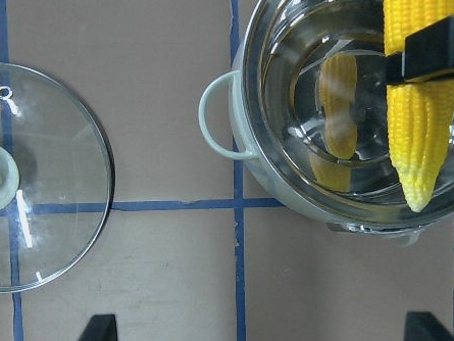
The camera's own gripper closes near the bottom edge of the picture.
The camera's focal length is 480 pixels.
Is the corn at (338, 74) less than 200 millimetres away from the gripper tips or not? no
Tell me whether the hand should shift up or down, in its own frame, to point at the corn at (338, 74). up
